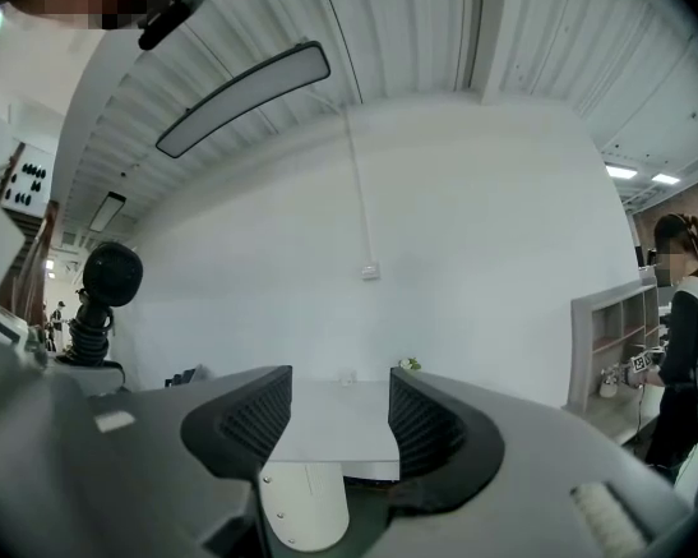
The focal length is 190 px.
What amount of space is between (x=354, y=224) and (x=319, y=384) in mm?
891

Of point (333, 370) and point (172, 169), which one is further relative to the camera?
point (172, 169)

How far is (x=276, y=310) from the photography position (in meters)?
1.073

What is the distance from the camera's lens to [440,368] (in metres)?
0.850

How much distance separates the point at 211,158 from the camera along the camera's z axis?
1.321 meters

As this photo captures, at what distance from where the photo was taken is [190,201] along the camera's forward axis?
1428 mm

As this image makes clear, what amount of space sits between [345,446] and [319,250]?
2.933 ft

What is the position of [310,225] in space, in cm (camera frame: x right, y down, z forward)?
(-22.2, -31.4, 108.4)

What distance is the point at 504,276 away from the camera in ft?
2.695

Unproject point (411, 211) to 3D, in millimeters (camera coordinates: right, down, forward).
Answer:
(333, -355, 964)

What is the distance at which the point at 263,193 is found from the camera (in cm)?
120.1

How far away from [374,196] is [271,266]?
2.410ft

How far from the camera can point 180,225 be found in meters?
1.422

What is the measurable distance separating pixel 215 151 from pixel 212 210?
21.17 inches

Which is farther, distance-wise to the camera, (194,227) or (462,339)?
(194,227)

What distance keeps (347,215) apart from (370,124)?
697 millimetres

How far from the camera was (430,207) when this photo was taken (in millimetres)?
944

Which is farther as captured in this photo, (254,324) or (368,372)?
(254,324)

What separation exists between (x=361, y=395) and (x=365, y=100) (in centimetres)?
184.3

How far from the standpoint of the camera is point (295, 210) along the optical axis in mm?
1121

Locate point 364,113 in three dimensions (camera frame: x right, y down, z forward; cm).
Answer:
(12.3, -116.7, 110.3)
